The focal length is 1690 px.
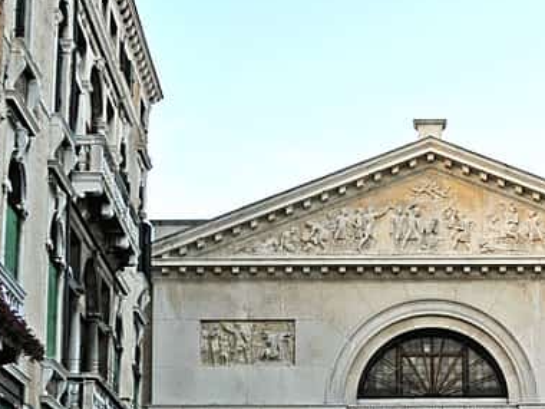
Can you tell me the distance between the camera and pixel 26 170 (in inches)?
1033

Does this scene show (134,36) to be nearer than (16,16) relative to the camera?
No

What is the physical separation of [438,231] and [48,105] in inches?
715

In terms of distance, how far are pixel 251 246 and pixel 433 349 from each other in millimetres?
5471

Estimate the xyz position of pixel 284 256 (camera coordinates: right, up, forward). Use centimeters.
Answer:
(32, -134, 4423)

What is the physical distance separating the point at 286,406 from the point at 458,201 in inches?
276

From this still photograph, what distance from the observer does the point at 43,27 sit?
1103 inches

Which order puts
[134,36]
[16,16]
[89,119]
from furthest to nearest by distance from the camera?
[134,36], [89,119], [16,16]

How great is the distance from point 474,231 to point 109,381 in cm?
1200

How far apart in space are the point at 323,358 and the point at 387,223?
12.9 ft

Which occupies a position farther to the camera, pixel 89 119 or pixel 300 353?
pixel 300 353

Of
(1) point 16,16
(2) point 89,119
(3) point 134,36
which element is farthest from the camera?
(3) point 134,36

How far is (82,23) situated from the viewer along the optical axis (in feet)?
108

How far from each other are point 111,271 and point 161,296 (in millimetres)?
8177

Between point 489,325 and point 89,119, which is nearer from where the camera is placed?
point 89,119

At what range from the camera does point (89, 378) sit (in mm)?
30618

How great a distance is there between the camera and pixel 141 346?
43205 millimetres

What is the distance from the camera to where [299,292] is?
4427 centimetres

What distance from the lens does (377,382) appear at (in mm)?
44132

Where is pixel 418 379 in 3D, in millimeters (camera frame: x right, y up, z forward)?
(3796, -4577, 44127)

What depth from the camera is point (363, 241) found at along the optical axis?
44.3m

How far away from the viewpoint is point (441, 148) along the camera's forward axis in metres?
44.3

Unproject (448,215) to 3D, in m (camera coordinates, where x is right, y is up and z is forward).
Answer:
(4.60, -0.29, 44.37)
